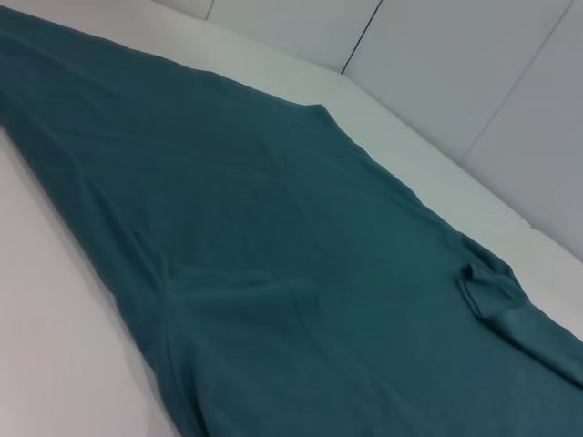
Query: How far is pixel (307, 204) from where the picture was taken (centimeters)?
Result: From where the picture was taken, pixel (307, 204) is about 54.5 centimeters away.
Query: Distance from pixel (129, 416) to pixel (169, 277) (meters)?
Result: The distance separating pixel (169, 277) and pixel (129, 416) is roughly 0.103 meters.
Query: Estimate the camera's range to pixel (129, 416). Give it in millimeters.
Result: In camera coordinates, pixel (129, 416) has a depth of 252 millimeters.
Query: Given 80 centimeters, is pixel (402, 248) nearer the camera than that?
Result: yep
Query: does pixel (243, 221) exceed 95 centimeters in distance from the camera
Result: nope
